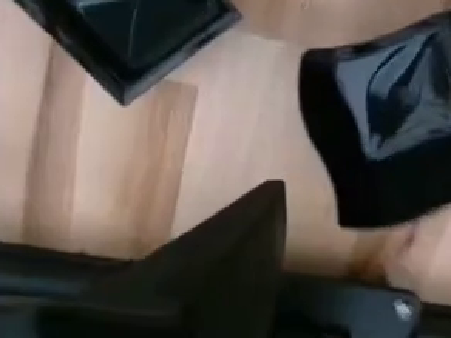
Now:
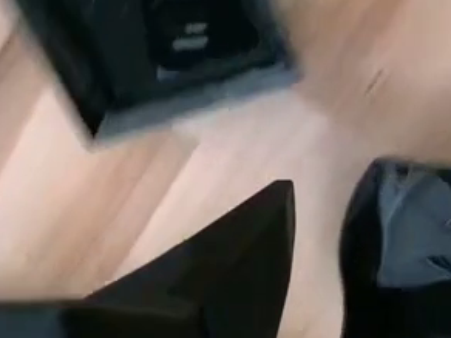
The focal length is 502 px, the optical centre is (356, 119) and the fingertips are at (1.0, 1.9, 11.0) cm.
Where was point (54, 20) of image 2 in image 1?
[70, 32]
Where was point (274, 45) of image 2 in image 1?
[217, 2]
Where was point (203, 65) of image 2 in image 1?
[178, 32]
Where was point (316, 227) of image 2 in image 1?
[299, 127]
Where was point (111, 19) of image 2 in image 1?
[107, 19]
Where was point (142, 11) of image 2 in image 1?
[126, 8]
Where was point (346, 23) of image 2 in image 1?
out of view
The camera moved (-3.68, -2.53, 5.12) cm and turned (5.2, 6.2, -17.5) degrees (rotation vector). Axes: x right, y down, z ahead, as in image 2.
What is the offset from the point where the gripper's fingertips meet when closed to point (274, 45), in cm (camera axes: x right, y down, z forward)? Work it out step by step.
Match in image 1: (217, 2)
Lens distortion: small
With the camera's turn undone = (217, 2) rotated by (-5.2, -6.2, 17.5) degrees = (197, 1)
Disparity in x = 197 − 274 = -77 px
Pixels from centre = 197 − 356 = -159 px
Depth = (focal length × move right − pixels from centre × move ahead) ÷ disparity = (502 × (-3.68) − (-159) × 5.12) ÷ (-77) = (-1847.36 − (-814.08)) ÷ (-77) = -1033.28 ÷ (-77) = 13.4 cm
Right of the camera = (x − centre x) × depth ÷ focal length = (274 − 356) × 13.4 ÷ 502 = -2.2 cm
Down from the camera = (y − centre y) × depth ÷ focal length = (45 − 119) × 13.4 ÷ 502 = -2.0 cm
From the fingertips = (right, down, depth) − fingertips = (-2.2, -2.0, 13.4) − (1.0, 1.9, 11.0) = (-3.2, -3.9, 2.4) cm
Is that point where the fingertips would close? no
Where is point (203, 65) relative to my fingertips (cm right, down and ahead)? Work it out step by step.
Match in image 1: (178, 32)
Lens distortion: small
With the camera's turn undone = (178, 32) rotated by (-5.2, -6.2, 17.5) degrees = (148, 16)
Disparity in x = 148 − 203 = -55 px
Pixels from centre = 148 − 356 = -208 px
Depth = (focal length × move right − pixels from centre × move ahead) ÷ disparity = (502 × (-3.68) − (-208) × 5.12) ÷ (-55) = (-1847.36 − (-1064.96)) ÷ (-55) = -782.4 ÷ (-55) = 14.2 cm
Right of the camera = (x − centre x) × depth ÷ focal length = (203 − 356) × 14.2 ÷ 502 = -4.3 cm
Down from the camera = (y − centre y) × depth ÷ focal length = (65 − 119) × 14.2 ÷ 502 = -1.5 cm
From the fingertips = (right, down, depth) − fingertips = (-4.3, -1.5, 14.2) − (1.0, 1.9, 11.0) = (-5.3, -3.4, 3.2) cm
Is that point where the fingertips would close? no
